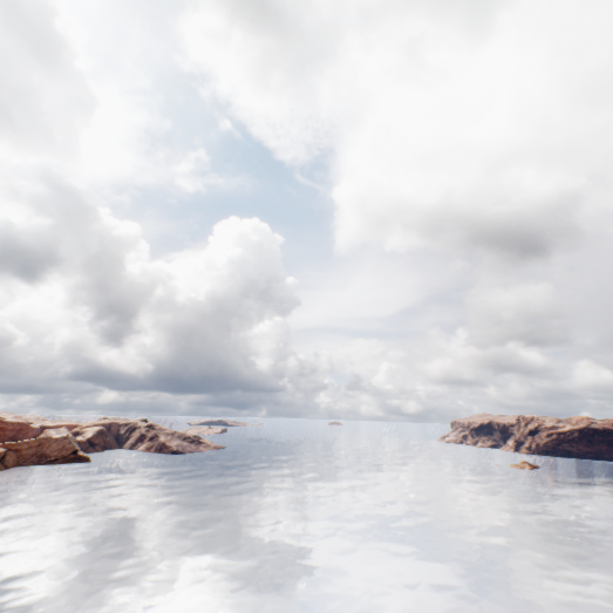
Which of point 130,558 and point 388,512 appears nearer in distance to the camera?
point 130,558

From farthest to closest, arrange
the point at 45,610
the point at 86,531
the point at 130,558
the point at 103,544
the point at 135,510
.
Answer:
the point at 135,510, the point at 86,531, the point at 103,544, the point at 130,558, the point at 45,610

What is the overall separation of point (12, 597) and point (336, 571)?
29702 mm

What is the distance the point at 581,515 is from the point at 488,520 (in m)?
18.9

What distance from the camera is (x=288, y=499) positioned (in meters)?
66.3

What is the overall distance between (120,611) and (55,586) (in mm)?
8659

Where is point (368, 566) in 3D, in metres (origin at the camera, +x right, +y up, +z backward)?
(6.74, -28.86, -38.72)

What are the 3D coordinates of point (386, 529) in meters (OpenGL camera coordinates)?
(11.37, -32.59, -51.30)

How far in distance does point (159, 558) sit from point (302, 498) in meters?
33.1

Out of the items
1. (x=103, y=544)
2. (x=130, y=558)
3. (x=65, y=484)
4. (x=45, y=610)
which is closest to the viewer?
(x=45, y=610)

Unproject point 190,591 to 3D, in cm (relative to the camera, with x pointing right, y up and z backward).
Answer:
(-1067, -2665, -3247)

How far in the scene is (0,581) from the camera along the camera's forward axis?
33266 millimetres

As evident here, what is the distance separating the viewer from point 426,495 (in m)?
72.5

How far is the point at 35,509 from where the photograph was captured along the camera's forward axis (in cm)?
5641

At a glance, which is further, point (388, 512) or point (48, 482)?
point (48, 482)

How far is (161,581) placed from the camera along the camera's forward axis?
112 ft

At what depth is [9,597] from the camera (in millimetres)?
30639

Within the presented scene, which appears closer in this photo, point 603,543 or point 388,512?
point 603,543

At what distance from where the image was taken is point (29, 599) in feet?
99.4

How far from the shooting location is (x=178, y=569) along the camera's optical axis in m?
36.9

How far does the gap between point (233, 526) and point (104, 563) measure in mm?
17407

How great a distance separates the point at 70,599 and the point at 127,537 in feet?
51.9

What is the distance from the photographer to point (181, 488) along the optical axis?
73.3 meters
